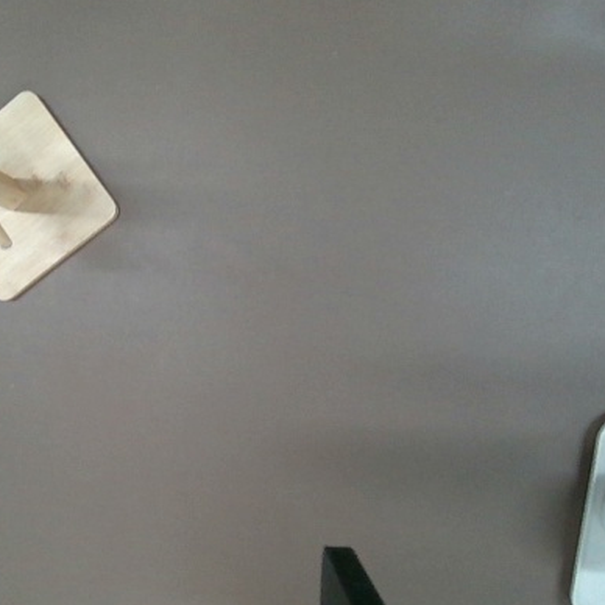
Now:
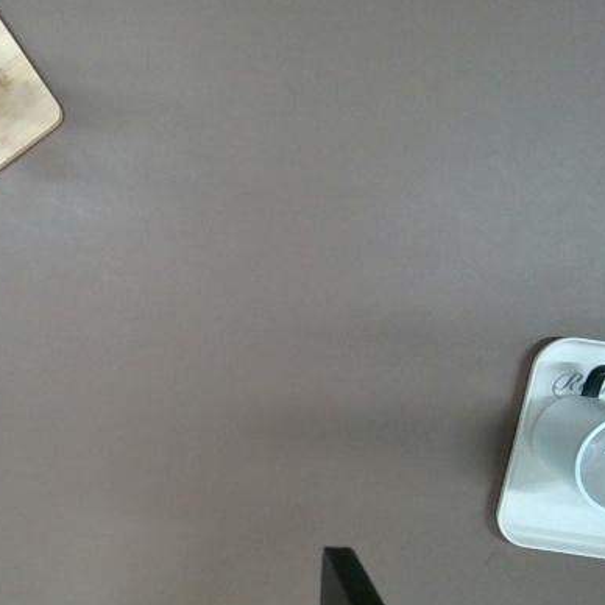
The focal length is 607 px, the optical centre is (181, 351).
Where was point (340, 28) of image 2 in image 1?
[379, 119]
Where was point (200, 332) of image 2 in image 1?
[253, 411]
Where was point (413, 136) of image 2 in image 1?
[457, 216]
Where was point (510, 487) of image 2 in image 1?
[583, 566]
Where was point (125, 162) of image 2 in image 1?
[177, 252]
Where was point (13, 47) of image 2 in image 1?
[72, 152]
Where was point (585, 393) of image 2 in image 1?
out of view
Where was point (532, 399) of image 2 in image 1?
[599, 474]
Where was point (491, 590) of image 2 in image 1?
out of view
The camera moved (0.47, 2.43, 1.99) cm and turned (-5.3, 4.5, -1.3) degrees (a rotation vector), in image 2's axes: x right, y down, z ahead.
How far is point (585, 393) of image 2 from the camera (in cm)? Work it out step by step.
Same point in image 1: out of view, so can't triangulate
Estimated depth: about 59.5 cm
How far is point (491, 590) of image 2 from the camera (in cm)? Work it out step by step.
Same point in image 1: out of view, so can't triangulate
Estimated depth: about 64.0 cm
